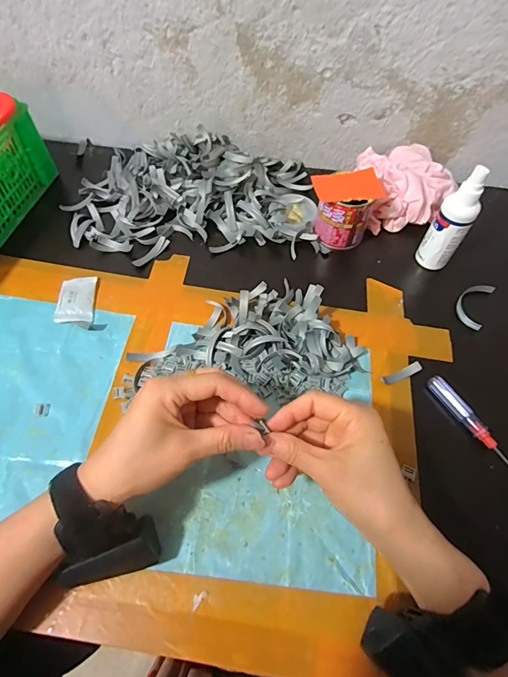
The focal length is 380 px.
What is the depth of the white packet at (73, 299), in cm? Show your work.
Opposite edges: (90, 276), (84, 328)
True size ≈ 6.0 cm
Size in pixels = √((90 - 84)² + (328 - 276)²) = 52 px
Distance from the camera = focal length · true size / size in pixels = 380 · 6.0 / 52 = 43.8 cm
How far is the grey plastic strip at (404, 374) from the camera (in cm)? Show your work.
Opposite edges: (383, 383), (421, 364)
True size ≈ 4.5 cm
Size in pixels = √((421 - 383)² + (383 - 364)²) = 42 px
Distance from the camera = focal length · true size / size in pixels = 380 · 4.5 / 42 = 40.7 cm
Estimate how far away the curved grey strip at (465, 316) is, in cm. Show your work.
Opposite edges: (485, 284), (470, 329)
True size ≈ 5.7 cm
Size in pixels = √((485 - 470)² + (329 - 284)²) = 47 px
Distance from the camera = focal length · true size / size in pixels = 380 · 5.7 / 47 = 46.1 cm
